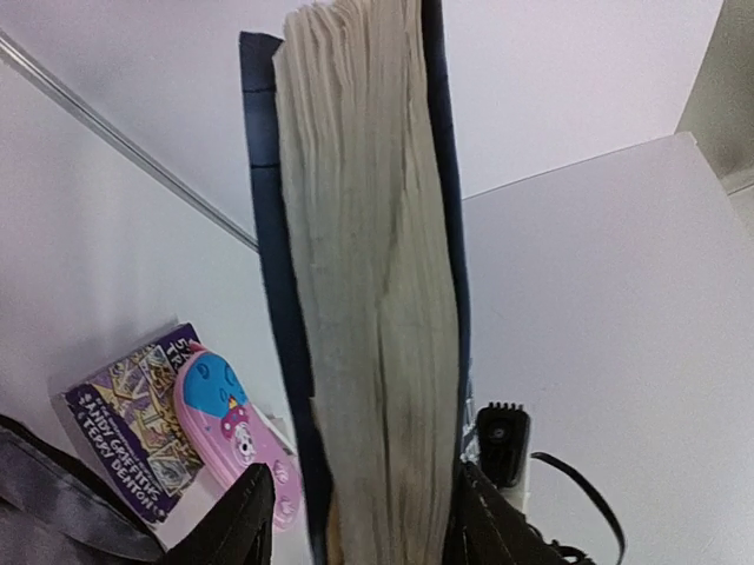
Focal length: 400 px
To line up with the pink pencil case at (226, 430), should the gripper sidestep left or right? Answer: left
which way should the gripper go, right or left, to give the purple book more room? Answer: right
